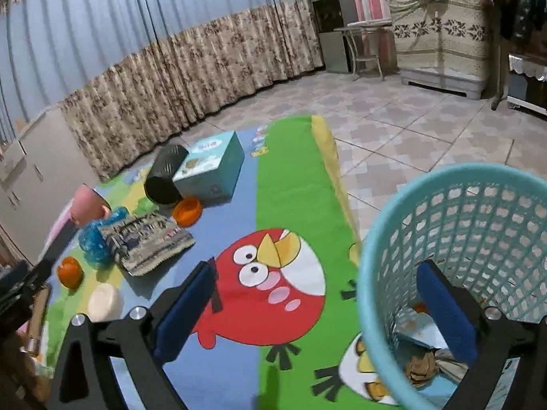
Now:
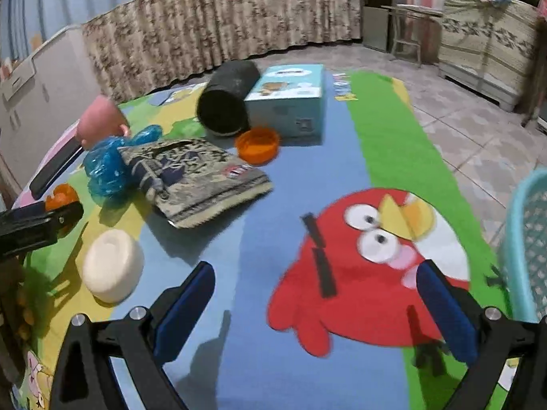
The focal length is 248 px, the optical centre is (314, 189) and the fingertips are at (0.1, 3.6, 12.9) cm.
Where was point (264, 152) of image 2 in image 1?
[191, 216]
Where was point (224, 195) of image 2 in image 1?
[162, 252]
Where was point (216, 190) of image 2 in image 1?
[156, 250]
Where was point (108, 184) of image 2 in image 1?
[97, 254]
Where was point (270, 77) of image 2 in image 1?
[193, 153]
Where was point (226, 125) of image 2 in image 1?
[168, 199]
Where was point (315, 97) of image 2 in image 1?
[215, 168]
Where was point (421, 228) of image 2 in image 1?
[287, 257]
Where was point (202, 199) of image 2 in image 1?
[147, 256]
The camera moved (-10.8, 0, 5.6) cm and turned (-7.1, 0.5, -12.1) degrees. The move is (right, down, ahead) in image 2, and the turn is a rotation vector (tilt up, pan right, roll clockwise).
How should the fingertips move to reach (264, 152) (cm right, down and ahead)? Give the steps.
In image 1: (191, 216)
Lens distortion: too large to triangulate
Estimated depth ≈ 20.8 cm
Right of the camera = (x - centre x) * depth / focal length = (264 - 314) * 20.8 / 248 = -4.2 cm
Down from the camera = (y - centre y) * depth / focal length = (152 - 189) * 20.8 / 248 = -3.1 cm
From the fingertips = (right, down, depth) - fingertips = (-4.2, -3.1, 20.8) - (0.1, 3.6, 12.9) = (-4.3, -6.7, 7.9) cm
Between the fingers? no
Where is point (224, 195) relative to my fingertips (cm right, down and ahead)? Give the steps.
In image 1: (162, 252)
Lens distortion: too large to triangulate
Estimated depth ≈ 16.4 cm
Right of the camera ≈ -6.2 cm
Down from the camera ≈ 0.4 cm
From the fingertips = (right, down, depth) - fingertips = (-6.2, 0.4, 16.4) - (0.1, 3.6, 12.9) = (-6.3, -3.2, 3.5) cm
Between the fingers? no
